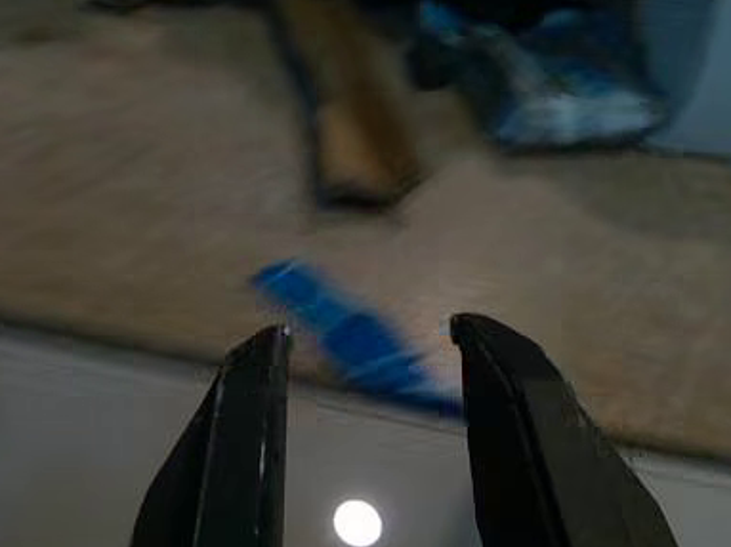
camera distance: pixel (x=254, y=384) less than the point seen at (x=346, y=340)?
yes
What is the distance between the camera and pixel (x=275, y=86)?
11.3in
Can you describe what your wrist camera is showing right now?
My two dark gripper fingers reach up from the bottom of a blurry view, with a narrow blue item lying between and just beyond their tips. Past it, on a tan surface, are a brown elongated object and a crumpled-looking blue and whitish item near the top. A pale grey area with a bright round spot of light fills the bottom.
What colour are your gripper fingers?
They are black.
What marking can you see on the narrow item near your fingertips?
It has lighter streaks across its darker surface.
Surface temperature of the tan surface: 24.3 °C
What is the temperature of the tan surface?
24.3 °C
